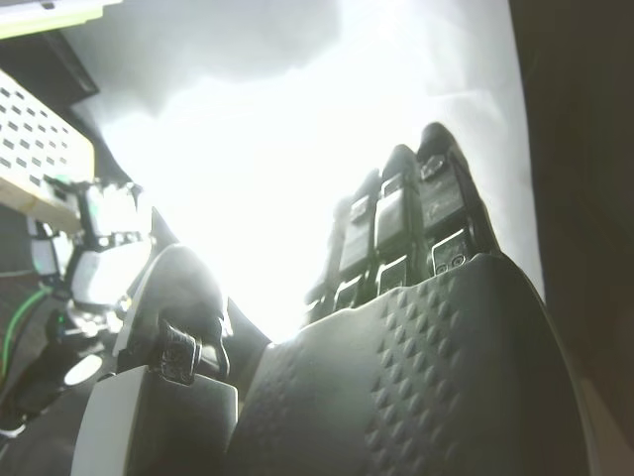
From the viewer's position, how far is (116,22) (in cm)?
41.5

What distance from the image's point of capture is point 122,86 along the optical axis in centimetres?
47.9

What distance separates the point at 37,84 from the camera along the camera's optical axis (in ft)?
1.45

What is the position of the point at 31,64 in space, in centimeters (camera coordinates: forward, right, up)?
(42.4, -41.5, 25.4)

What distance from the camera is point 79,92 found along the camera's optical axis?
1.538ft

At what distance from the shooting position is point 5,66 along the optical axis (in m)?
0.42

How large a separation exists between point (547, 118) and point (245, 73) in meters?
0.32

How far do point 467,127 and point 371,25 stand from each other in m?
0.12

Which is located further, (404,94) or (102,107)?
(102,107)

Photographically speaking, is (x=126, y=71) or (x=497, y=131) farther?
(x=126, y=71)

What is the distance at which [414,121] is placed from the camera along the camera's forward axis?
307mm

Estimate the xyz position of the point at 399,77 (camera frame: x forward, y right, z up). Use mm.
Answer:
(291, 54, 157)

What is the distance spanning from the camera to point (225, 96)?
0.42 meters

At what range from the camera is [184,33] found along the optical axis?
388 millimetres

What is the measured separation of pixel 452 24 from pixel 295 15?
6.23 inches

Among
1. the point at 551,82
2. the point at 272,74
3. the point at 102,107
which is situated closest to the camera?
the point at 551,82

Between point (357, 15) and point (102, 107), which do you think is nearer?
point (357, 15)

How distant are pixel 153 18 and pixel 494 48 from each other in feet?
1.32

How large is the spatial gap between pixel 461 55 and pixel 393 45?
2.36 inches

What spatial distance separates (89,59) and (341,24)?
0.41m

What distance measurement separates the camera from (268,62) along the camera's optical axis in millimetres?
360

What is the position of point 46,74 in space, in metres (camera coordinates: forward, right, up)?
(0.437, -0.404, 0.246)

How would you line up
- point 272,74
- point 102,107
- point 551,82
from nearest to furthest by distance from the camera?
point 551,82 → point 272,74 → point 102,107
